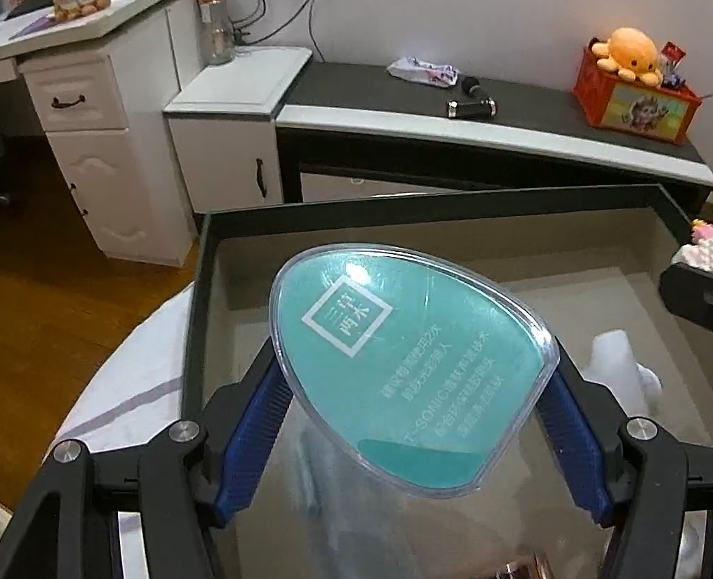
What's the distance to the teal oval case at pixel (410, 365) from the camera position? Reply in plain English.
The distance between the lens and the teal oval case at pixel (410, 365) is 9.4 centimetres.
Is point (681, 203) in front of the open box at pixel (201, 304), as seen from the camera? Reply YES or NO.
NO
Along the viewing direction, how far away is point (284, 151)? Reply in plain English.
Judging by eye, point (284, 151) is 101.3 centimetres from the camera.
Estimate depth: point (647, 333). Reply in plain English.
Seen from the camera, point (647, 333) lies at a depth of 22.2 centimetres.
